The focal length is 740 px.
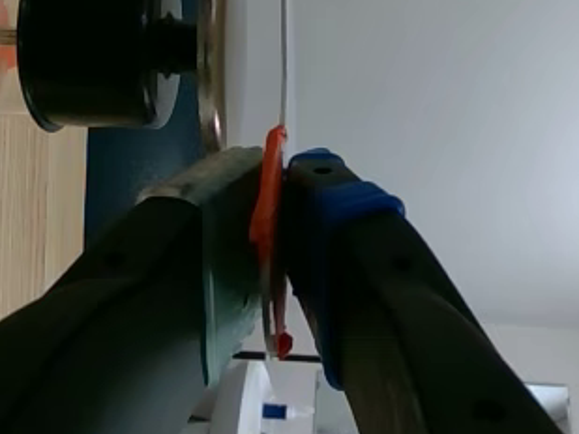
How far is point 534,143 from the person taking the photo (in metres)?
1.539

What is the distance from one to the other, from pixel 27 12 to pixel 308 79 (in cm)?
130.9

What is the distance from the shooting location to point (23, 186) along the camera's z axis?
0.429 metres

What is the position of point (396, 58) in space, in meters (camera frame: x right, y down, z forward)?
(0.199, -0.295, 1.340)

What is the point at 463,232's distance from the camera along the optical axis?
1953 mm

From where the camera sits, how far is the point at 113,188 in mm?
563

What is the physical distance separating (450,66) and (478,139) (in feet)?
0.853

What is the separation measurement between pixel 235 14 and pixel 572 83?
4.399 ft

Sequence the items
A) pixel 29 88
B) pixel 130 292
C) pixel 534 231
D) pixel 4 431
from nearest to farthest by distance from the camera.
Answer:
pixel 4 431 < pixel 130 292 < pixel 29 88 < pixel 534 231

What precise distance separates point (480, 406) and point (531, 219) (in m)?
1.882

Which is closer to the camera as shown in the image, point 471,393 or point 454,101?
point 471,393

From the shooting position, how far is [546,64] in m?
1.311

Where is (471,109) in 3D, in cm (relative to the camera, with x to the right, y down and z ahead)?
(36.9, -21.9, 145.7)

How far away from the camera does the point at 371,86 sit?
4.674 ft

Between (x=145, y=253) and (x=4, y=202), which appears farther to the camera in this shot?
(x=4, y=202)

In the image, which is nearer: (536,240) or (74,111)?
(74,111)

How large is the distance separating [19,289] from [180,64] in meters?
0.331

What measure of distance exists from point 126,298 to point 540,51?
4.338 ft

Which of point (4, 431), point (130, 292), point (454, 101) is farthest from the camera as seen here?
point (454, 101)

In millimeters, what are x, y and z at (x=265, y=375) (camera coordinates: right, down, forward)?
(-72, 491, 2355)

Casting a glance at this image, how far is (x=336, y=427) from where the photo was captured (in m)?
2.591

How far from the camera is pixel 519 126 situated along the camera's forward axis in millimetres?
1494

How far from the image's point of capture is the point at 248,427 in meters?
2.259
